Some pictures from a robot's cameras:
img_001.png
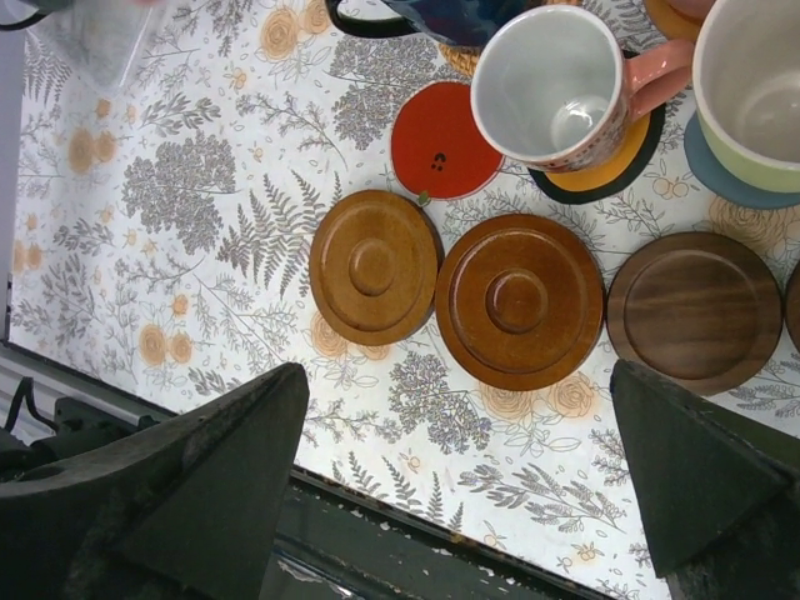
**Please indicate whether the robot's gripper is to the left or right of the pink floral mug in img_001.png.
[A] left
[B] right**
[A]

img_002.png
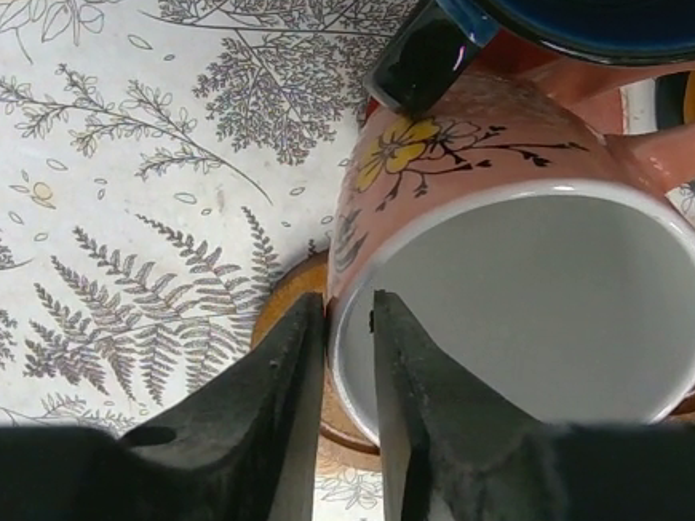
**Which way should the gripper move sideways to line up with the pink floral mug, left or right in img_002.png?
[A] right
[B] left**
[A]

